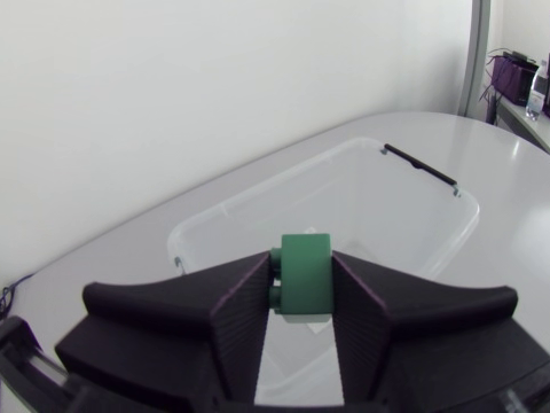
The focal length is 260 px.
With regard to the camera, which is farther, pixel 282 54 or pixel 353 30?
pixel 353 30

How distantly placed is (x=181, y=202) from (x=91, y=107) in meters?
0.290

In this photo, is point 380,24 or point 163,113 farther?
point 380,24

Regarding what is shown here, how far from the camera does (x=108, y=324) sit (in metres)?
0.043

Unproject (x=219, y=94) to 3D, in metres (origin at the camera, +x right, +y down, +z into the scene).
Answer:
(-0.123, -0.235, 0.509)

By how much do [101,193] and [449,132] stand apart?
942 mm

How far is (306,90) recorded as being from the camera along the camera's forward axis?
24.11 inches

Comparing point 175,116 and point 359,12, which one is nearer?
point 175,116

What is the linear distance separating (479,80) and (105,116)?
1.077 meters

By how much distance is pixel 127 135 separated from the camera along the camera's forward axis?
0.451m

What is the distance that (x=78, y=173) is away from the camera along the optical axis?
1.396 ft

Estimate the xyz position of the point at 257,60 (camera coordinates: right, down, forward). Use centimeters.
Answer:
(-4.5, -31.7, 50.3)

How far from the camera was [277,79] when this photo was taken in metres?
0.556

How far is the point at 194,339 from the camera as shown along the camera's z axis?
4.1 cm

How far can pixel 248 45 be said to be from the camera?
471 millimetres

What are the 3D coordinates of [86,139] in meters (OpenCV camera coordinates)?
(-0.377, -0.121, 0.402)

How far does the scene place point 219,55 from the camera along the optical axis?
1.501ft

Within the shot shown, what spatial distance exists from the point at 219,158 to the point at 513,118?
1.362m

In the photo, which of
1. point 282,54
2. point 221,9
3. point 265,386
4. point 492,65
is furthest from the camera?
point 492,65

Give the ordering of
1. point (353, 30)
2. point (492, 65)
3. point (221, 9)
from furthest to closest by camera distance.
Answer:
point (492, 65) > point (353, 30) > point (221, 9)

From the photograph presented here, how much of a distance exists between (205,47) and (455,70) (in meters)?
1.222

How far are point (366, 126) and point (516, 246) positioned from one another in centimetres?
52.6

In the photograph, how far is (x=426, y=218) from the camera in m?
0.285
